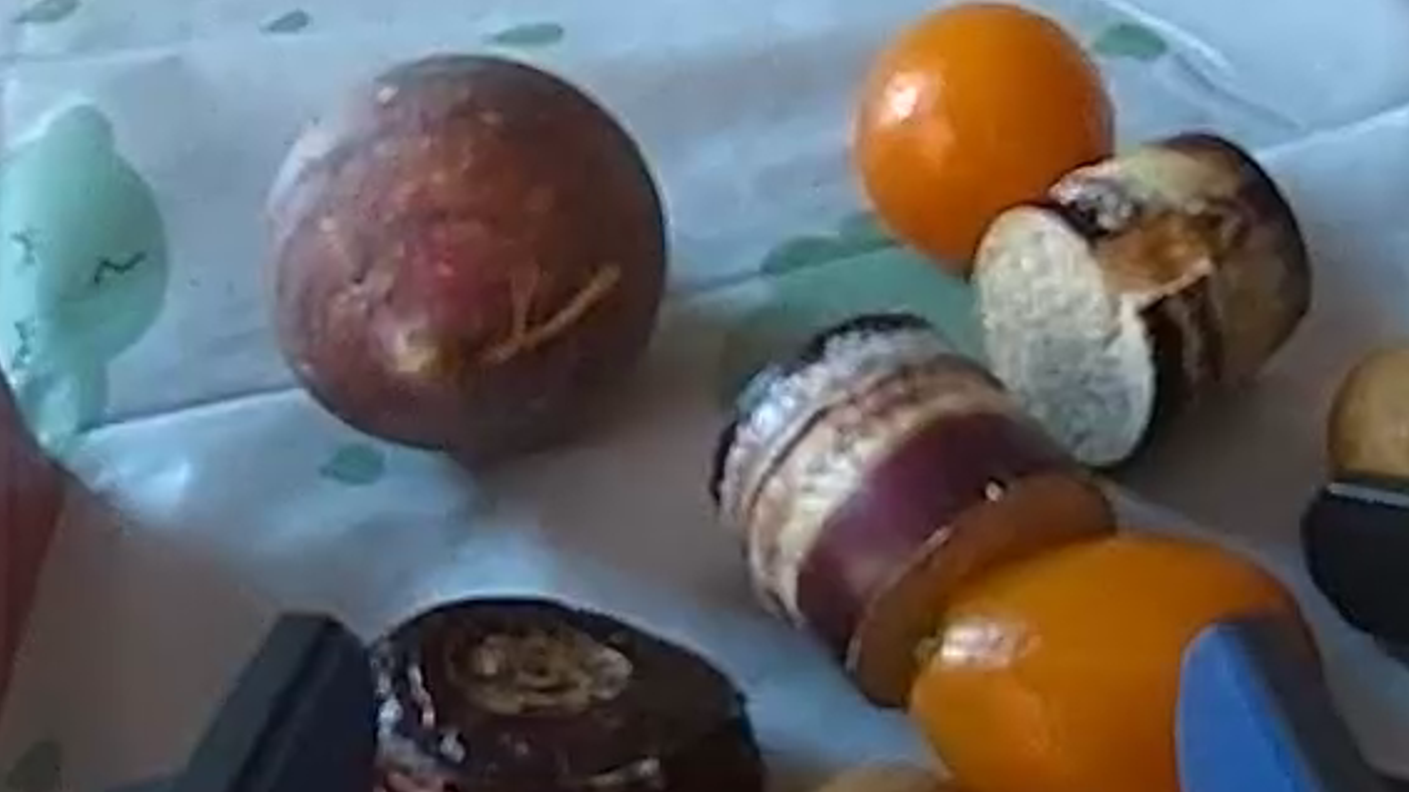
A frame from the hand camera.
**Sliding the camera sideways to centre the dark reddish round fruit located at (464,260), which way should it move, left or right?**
Left

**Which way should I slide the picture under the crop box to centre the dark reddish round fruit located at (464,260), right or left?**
Right

